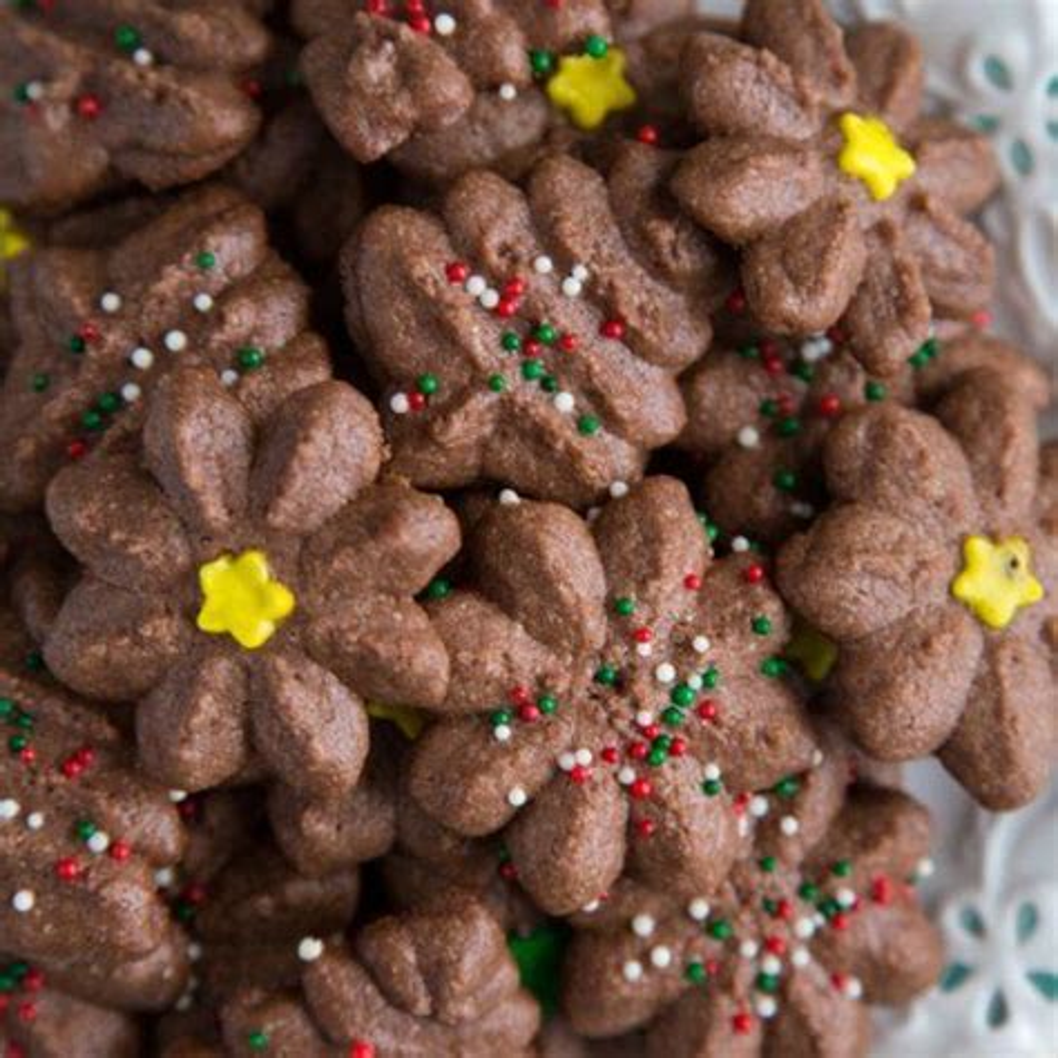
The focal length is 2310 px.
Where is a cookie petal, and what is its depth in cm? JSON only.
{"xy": [862, 572], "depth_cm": 22.5}
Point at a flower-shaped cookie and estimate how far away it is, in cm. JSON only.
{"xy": [608, 697], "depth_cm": 22.3}
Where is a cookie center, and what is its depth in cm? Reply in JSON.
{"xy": [242, 599], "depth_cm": 21.3}
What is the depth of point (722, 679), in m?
0.23
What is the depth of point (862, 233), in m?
0.23
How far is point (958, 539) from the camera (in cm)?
23.0
